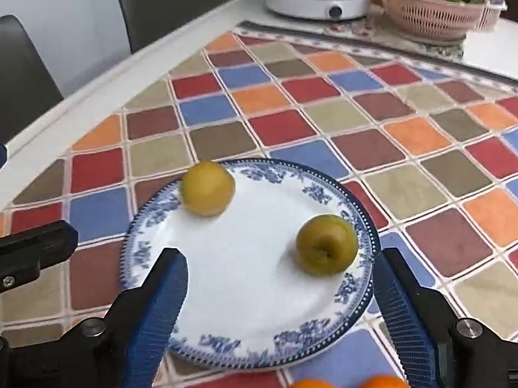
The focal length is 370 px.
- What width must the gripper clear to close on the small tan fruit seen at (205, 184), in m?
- Roughly 0.049 m
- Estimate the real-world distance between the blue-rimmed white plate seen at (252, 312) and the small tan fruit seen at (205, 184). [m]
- Roughly 0.114 m
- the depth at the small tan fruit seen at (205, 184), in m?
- Roughly 0.313 m
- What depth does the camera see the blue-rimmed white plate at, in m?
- Roughly 0.261 m
